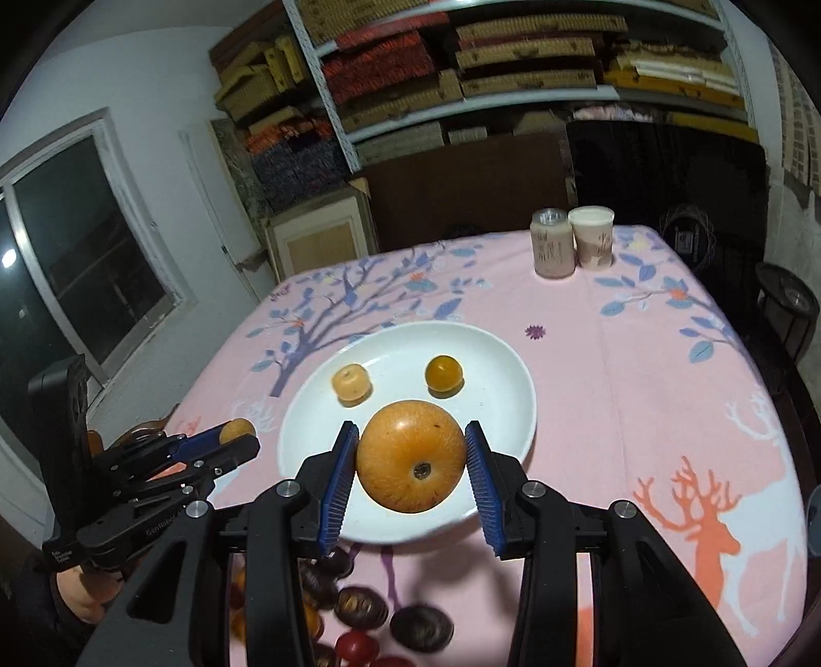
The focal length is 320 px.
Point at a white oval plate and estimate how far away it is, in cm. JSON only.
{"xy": [497, 394], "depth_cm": 30.2}
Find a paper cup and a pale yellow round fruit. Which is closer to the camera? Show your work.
Paper cup: pixel (591, 223), depth ≈ 37.0 cm
Pale yellow round fruit: pixel (411, 452), depth ≈ 10.5 cm
Comparison: 10.5 < 37.0
Answer: pale yellow round fruit
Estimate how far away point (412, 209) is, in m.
1.278
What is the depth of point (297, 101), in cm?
127.0
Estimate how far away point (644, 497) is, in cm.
18.1
